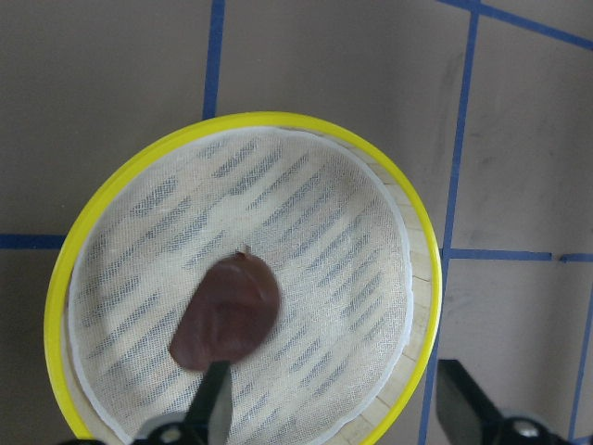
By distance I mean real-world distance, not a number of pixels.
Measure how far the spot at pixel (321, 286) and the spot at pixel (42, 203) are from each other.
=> 19.8 cm.
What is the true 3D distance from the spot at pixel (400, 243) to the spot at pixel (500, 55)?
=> 25.9 cm.
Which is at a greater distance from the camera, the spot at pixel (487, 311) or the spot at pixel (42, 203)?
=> The spot at pixel (487, 311).
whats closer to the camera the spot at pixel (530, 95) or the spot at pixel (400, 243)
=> The spot at pixel (400, 243).
